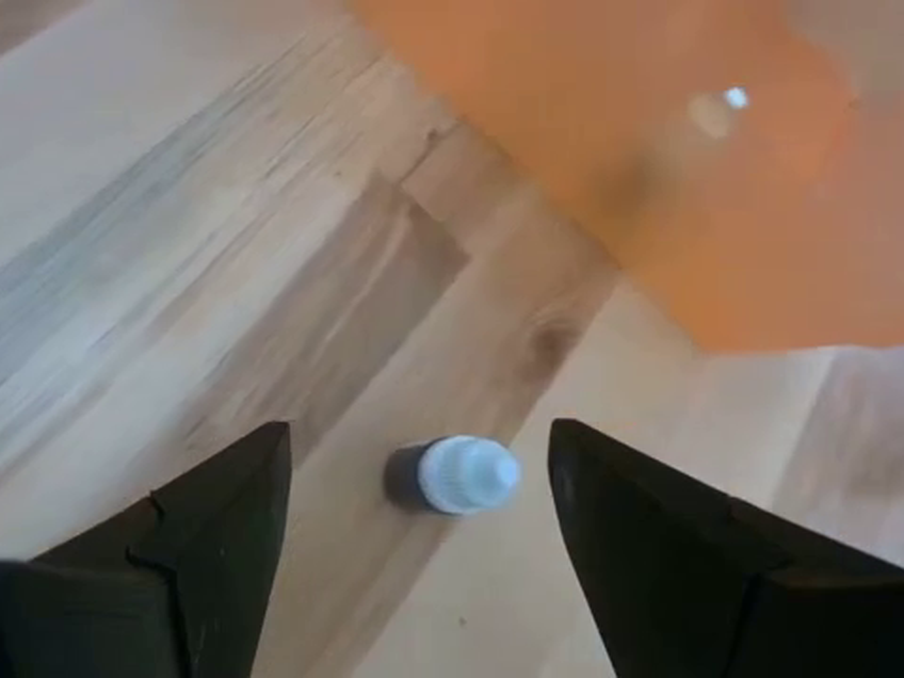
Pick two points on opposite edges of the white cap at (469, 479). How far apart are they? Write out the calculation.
Actual span ≈ 1.7 cm
Edges: (469, 437), (469, 513)
Span in the image = 513 − 437 = 76 px
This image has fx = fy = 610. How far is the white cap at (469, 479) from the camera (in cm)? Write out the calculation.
Distance = focal length × actual span / span in the image = 610 × 1.7 / 76 = 13.6 cm
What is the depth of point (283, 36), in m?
0.186
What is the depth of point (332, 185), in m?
0.180
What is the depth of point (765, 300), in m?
0.180
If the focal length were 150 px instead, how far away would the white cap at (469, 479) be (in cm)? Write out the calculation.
Distance = focal length × actual span / span in the image = 150 × 1.7 / 76 = 3.4 cm
